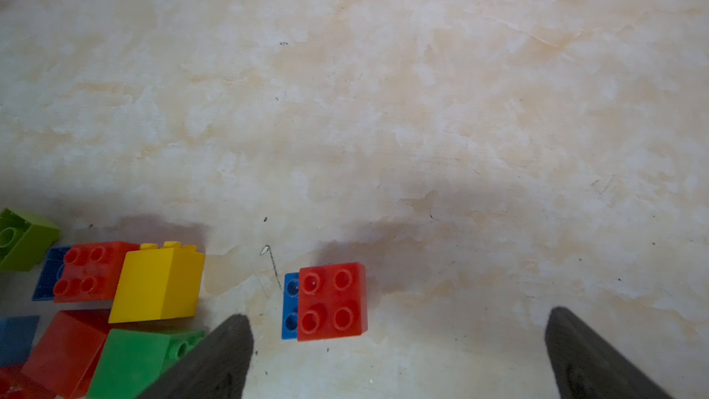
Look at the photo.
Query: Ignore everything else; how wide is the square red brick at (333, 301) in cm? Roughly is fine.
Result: I'd say 3cm.
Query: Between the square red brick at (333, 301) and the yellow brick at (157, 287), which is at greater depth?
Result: The yellow brick is more distant.
